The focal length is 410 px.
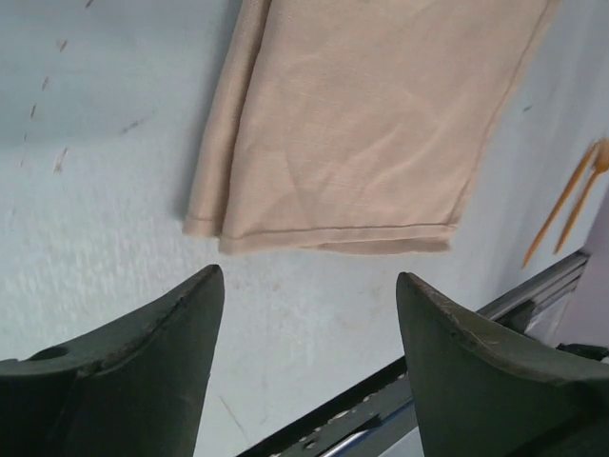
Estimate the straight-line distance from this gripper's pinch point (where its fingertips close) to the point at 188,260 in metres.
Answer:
0.095

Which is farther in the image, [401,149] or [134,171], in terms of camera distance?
[401,149]

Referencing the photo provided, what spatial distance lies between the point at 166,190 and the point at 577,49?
420mm

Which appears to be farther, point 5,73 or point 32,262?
point 32,262

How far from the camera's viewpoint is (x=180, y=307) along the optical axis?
103 mm

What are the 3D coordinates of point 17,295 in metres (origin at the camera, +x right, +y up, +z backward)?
(-0.122, -0.029, -0.175)

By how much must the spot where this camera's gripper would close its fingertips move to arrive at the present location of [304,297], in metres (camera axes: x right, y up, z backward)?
(-0.001, -0.030, -0.139)

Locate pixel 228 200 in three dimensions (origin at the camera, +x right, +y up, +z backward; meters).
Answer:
(-0.039, 0.015, -0.214)

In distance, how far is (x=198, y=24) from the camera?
176 mm

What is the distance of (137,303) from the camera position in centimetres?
21.2

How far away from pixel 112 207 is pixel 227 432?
0.656ft

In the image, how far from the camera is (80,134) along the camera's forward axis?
0.544ft

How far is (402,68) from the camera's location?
25.9 centimetres

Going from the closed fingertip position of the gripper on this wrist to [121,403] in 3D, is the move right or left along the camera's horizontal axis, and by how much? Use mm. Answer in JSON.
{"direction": "left", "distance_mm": 34}

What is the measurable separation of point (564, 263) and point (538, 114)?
38.6 centimetres

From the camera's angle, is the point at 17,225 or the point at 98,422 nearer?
the point at 98,422

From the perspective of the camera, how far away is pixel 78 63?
15.6 cm

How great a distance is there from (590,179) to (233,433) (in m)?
0.571

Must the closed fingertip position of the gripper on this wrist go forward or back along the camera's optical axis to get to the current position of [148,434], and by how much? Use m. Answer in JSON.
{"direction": "back", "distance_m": 0.066}

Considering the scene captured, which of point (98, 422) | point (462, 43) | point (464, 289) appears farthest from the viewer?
point (464, 289)

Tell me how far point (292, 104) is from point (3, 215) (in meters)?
0.139

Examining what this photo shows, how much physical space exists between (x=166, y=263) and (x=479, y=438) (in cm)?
17.4

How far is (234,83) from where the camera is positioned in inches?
7.69

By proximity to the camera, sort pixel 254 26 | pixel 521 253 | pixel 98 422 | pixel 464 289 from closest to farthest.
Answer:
pixel 98 422 → pixel 254 26 → pixel 464 289 → pixel 521 253

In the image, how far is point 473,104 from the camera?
324mm

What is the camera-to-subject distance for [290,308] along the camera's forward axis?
28.4cm

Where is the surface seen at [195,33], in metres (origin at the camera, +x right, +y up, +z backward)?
(-0.047, 0.084, -0.177)
